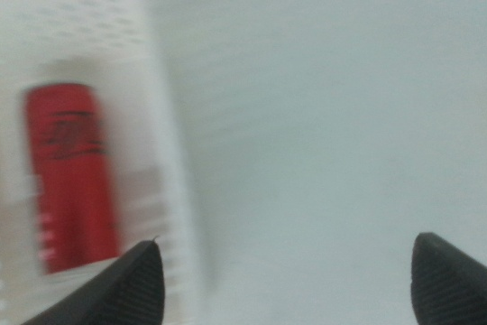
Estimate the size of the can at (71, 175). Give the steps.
Physical span ~ 14.2 cm
Endpoints: (60, 84), (83, 265)
Span in the image = sqrt((83 - 60)**2 + (265 - 84)**2) = 182 px
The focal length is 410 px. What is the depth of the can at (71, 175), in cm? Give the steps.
Depth = focal length * physical span / span in the image = 410 * 14.2 / 182 = 32.0 cm
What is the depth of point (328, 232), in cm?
36.5
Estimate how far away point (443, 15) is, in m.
0.391
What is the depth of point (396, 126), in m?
0.377
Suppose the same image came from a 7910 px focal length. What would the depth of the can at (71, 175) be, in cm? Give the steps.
Depth = focal length * physical span / span in the image = 7910 * 14.2 / 182 = 617.2 cm
